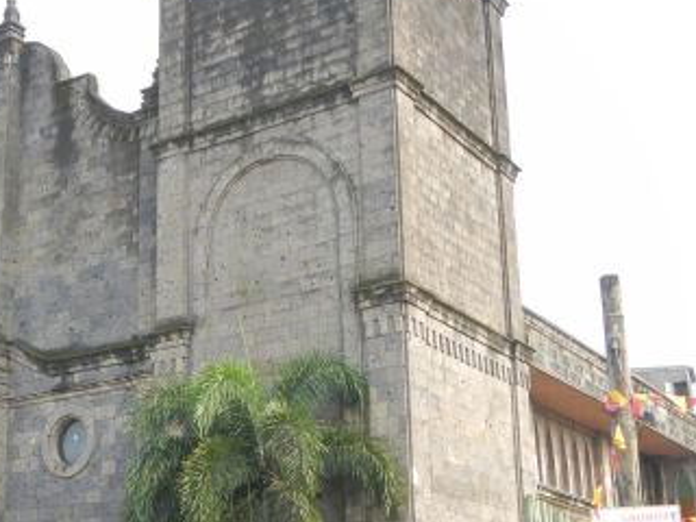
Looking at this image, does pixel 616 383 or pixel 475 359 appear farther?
pixel 475 359

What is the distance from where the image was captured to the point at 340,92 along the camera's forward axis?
69.3 ft

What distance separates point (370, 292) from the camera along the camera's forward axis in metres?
19.4

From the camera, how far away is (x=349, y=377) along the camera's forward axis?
18.7 m

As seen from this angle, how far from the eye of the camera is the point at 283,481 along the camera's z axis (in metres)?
17.0

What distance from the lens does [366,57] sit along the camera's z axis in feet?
69.1

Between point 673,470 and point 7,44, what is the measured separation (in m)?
22.9

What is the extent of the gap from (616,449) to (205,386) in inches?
243

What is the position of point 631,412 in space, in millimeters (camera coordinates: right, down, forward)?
(3164, 1708, 13685)

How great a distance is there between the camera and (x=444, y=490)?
1924 centimetres

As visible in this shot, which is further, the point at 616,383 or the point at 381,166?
the point at 381,166

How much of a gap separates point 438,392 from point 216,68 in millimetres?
7704

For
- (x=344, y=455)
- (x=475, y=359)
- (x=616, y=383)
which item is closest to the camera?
(x=616, y=383)

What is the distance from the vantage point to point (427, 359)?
19570mm

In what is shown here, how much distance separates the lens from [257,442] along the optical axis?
56.3 ft

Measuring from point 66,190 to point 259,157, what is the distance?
5.22 meters

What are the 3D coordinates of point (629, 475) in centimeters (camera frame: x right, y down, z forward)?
(316, 242, 1369)

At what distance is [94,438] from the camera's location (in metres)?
21.9

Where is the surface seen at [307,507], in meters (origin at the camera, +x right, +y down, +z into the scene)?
(-0.57, 3.55, 16.95)

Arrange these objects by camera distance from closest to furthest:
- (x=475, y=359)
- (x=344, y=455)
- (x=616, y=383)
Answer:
(x=616, y=383) → (x=344, y=455) → (x=475, y=359)

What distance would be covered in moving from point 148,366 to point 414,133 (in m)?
6.33

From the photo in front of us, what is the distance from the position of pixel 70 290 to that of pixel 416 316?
26.1 feet
